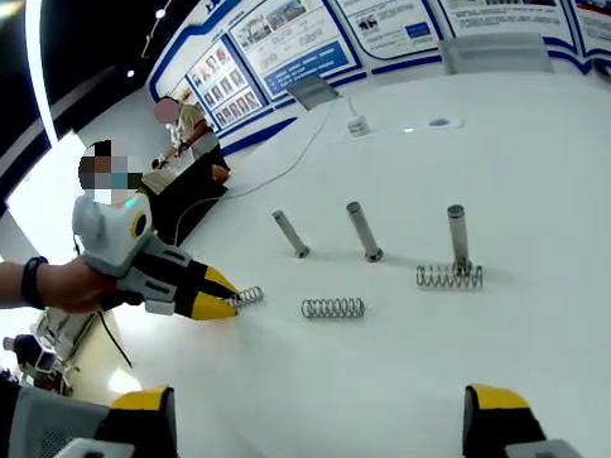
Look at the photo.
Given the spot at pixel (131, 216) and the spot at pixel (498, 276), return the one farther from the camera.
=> the spot at pixel (131, 216)
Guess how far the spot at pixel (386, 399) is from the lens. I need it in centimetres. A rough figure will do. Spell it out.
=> thirteen centimetres
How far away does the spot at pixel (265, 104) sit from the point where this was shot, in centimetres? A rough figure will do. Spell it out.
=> two hundred eighty-four centimetres
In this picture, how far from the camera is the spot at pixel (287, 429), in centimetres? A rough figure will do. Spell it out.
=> fourteen centimetres
